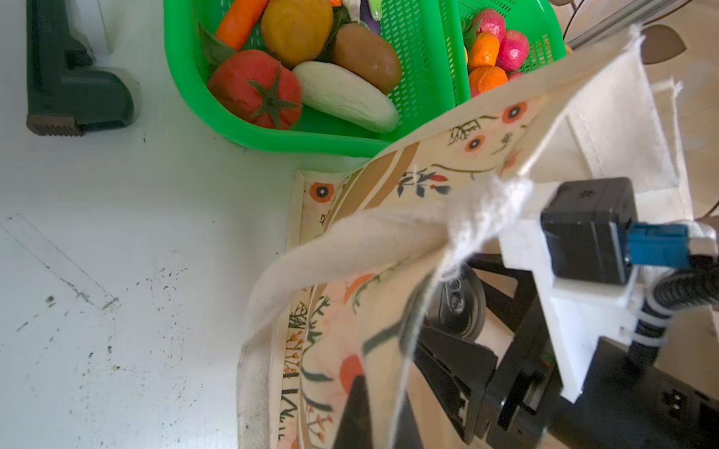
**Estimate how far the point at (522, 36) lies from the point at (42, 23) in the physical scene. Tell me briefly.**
The distance is about 59.0 cm.

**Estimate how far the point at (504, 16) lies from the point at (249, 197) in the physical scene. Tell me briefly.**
The distance is about 51.6 cm.

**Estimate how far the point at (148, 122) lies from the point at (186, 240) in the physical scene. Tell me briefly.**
The distance is about 10.2 cm.

